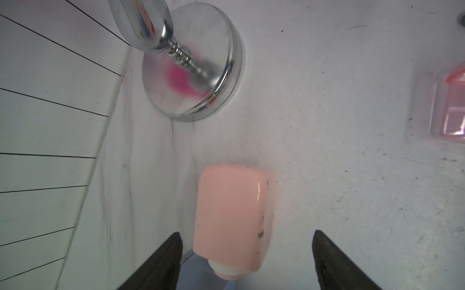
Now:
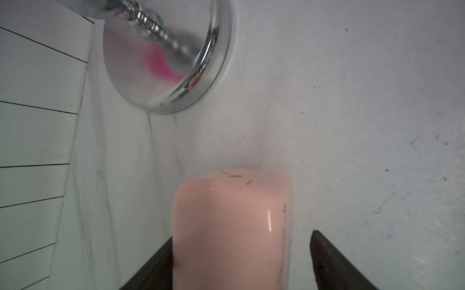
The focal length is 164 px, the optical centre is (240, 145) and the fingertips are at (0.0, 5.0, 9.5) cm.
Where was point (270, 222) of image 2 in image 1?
[259, 189]
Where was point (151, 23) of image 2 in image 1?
[184, 56]
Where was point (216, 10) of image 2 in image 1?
[232, 49]
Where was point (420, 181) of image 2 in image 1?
[367, 180]
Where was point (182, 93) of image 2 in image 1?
[201, 107]
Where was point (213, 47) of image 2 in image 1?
[228, 75]
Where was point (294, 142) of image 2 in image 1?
[283, 148]
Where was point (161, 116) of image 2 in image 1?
[182, 123]
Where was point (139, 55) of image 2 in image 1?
[170, 76]
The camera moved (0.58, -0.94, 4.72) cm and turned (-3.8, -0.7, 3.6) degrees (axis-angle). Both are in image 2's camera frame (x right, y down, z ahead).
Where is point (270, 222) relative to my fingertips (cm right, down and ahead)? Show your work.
In image 1: (259, 189)
Lens distortion: small
Without the rotation = (259, 189) rotated by (3.8, 0.7, -3.6) degrees = (263, 176)
Disparity in y = 176 - 222 = -46 px
Pixels from centre = 176 - 145 = 31 px
Depth = (focal length * move down - pixels from centre * move ahead) / disparity = (164 * (-0.94) - 31 * 4.72) / (-46) = (-154.16 - 146.32) / (-46) = -300.48 / (-46) = 6.5 cm
Right of the camera: about 1.2 cm
Down from the camera: about 2.9 cm
Offset = (right, down, depth) - fingertips = (1.2, 2.9, 6.5) - (0.0, 5.0, 9.5) = (1.2, -2.1, -3.0) cm
Would the fingertips close on that exact spot? no
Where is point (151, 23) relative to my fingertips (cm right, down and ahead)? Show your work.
In image 1: (184, 56)
Lens distortion: small
Without the rotation = (184, 56) rotated by (3.8, 0.7, -3.6) degrees = (178, 46)
Disparity in x = 178 - 151 = 27 px
Pixels from centre = 178 - 240 = -62 px
Depth = (focal length * move right - pixels from centre * move ahead) / disparity = (164 * 0.58 - (-62) * 4.72) / 27 = (95.12 - (-292.64)) / 27 = 387.76 / 27 = 14.4 cm
Right of the camera: about -7.9 cm
Down from the camera: about -10.2 cm
Offset = (right, down, depth) - fingertips = (-7.9, -10.2, 14.4) - (0.0, 5.0, 9.5) = (-7.9, -15.2, 4.9) cm
Would the fingertips close on that exact spot? no
